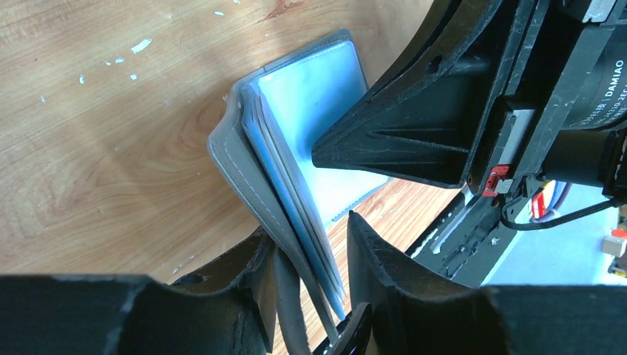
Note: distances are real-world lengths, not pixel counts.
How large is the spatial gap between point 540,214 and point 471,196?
0.557 feet

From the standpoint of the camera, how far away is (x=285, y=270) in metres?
0.124

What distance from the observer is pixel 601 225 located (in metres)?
0.621

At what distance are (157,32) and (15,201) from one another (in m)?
0.086

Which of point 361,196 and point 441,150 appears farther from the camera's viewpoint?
point 361,196

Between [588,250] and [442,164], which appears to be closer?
[442,164]

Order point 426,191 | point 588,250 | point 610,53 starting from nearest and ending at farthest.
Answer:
point 610,53
point 426,191
point 588,250

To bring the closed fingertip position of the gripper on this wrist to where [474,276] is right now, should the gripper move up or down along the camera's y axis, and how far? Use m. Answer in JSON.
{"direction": "down", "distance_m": 0.086}

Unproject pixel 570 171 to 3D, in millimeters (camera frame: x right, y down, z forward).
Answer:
(268, -10, 338)

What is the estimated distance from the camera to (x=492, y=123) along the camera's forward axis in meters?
0.138

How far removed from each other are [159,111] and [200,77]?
0.024m

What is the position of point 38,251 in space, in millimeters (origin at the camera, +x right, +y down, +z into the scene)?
(-112, 28, 125)

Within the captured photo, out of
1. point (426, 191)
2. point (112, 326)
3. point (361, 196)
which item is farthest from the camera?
point (426, 191)

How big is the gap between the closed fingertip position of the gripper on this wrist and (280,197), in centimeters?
3.5

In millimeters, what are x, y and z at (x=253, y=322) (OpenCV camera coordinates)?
(-16, 34, 76)

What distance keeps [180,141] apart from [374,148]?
96mm

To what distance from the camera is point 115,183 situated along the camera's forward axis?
13.7 cm

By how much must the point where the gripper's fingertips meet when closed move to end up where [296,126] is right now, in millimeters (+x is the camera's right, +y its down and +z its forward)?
(-11, -47, 26)

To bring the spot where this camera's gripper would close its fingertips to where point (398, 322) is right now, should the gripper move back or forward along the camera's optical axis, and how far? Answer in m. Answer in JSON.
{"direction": "back", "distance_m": 0.090}

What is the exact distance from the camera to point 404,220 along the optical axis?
0.258m

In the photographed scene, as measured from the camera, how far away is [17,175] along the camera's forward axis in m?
0.118

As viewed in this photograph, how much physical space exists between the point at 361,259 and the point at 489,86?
88mm

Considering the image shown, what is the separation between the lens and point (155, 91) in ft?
0.456

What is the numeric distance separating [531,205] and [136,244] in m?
0.420

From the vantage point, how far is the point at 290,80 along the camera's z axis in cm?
16.8

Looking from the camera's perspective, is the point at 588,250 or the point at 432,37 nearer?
the point at 432,37

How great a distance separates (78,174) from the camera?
0.128 m
